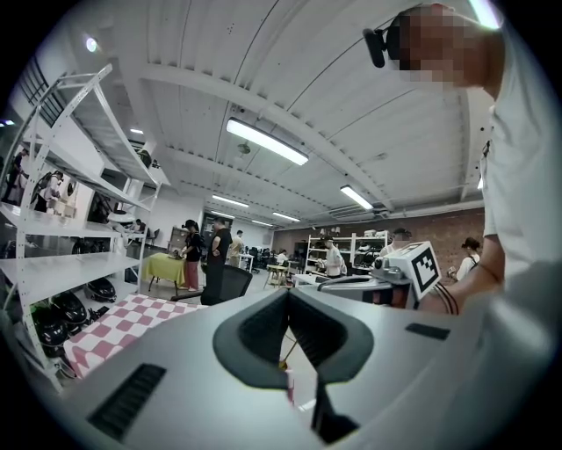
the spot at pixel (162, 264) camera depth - 183 centimetres
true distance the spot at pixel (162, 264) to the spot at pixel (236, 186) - 285 centimetres
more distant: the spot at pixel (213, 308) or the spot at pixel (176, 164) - The spot at pixel (176, 164)
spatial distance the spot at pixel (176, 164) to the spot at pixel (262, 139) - 303 centimetres
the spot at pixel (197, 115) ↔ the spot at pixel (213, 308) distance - 258 centimetres
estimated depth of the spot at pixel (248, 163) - 273 centimetres
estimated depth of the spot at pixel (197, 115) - 148 centimetres
